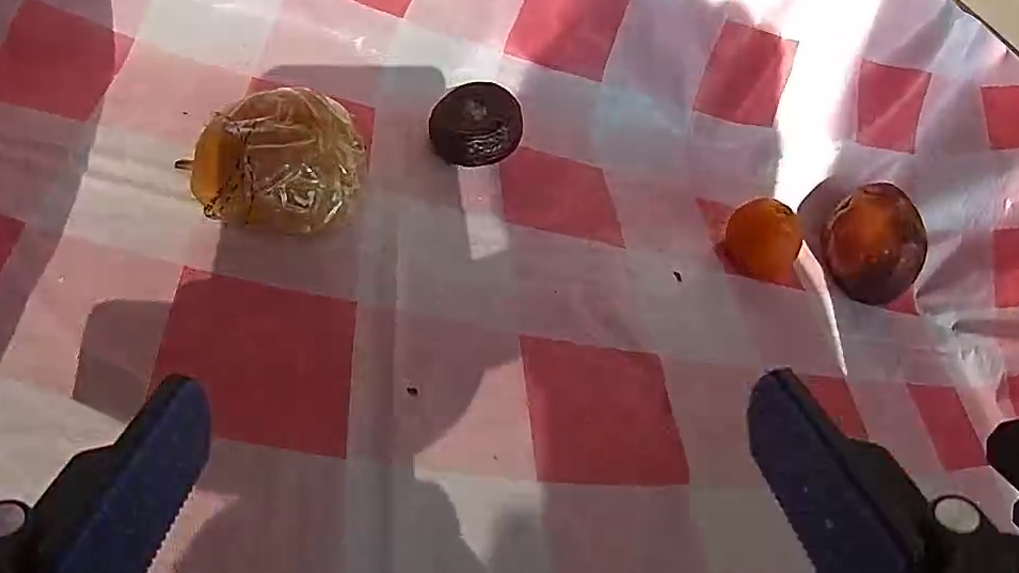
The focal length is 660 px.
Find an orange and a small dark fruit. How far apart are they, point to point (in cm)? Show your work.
Orange: pixel (764, 236), depth ≈ 28.6 cm
Small dark fruit: pixel (477, 128), depth ≈ 26.5 cm
Difference across the image ≈ 14.1 cm
Depth difference = 28.6 − 26.5 = 2.1 cm
Straight-line distance = √(difference across the image² + depth difference²) = √(14.1² + 2.1²) = 14.3 cm
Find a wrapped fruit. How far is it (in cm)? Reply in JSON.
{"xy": [283, 175], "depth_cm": 20.1}
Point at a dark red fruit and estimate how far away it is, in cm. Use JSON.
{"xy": [876, 241], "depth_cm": 30.0}
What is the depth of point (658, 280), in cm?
27.1
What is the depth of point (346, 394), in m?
0.179
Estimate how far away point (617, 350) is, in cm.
23.1
